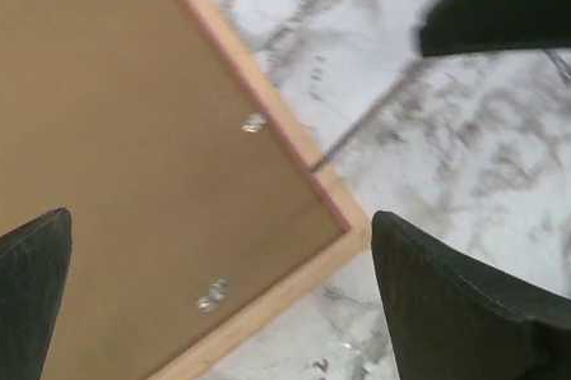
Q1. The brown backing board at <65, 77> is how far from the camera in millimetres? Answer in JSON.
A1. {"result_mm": 334}

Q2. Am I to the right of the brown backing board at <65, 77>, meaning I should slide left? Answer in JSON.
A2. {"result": true}

